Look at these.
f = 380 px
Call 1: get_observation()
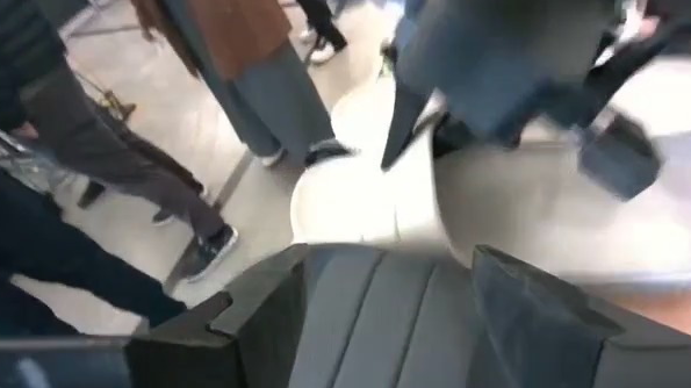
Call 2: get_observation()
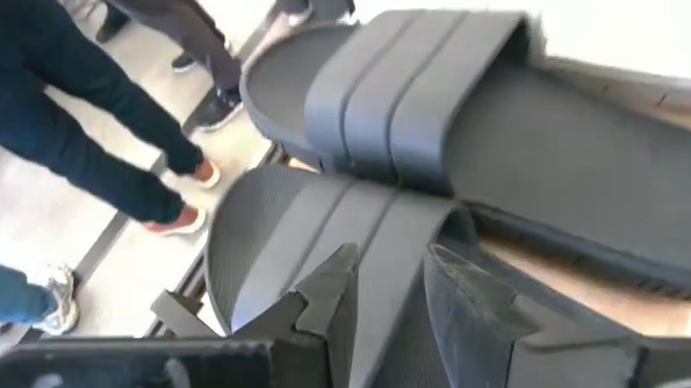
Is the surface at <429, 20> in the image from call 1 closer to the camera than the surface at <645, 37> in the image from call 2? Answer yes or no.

Yes

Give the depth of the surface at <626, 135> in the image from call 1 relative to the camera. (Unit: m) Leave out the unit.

0.145

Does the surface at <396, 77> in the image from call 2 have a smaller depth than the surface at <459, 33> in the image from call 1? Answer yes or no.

No

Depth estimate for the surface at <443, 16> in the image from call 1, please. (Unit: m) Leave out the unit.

0.110

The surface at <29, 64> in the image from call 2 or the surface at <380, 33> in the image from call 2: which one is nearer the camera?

surface at <380, 33> in the image from call 2

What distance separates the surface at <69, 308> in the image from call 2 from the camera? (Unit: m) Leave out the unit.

1.359

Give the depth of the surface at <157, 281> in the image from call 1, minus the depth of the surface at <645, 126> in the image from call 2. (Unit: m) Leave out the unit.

1.146

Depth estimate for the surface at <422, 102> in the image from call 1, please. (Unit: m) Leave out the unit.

0.186

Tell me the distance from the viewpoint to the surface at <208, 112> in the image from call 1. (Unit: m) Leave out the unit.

2.385

